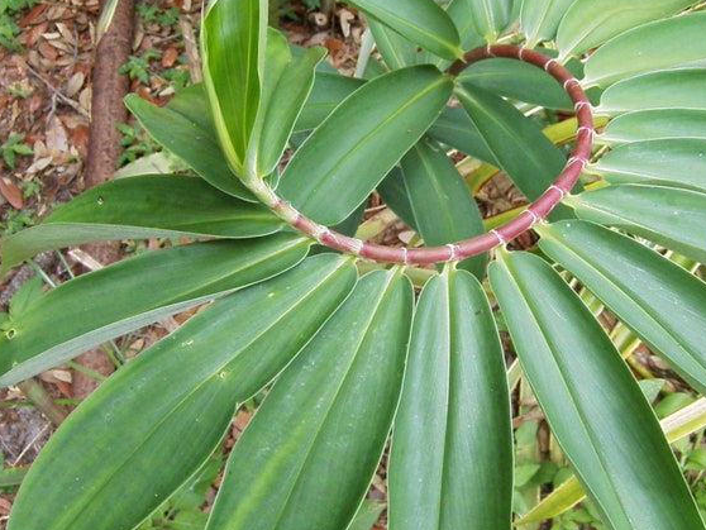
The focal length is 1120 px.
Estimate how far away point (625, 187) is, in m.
0.666
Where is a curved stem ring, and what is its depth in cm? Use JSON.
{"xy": [502, 229], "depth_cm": 64.4}
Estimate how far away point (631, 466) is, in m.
0.596
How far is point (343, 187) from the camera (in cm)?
70.6
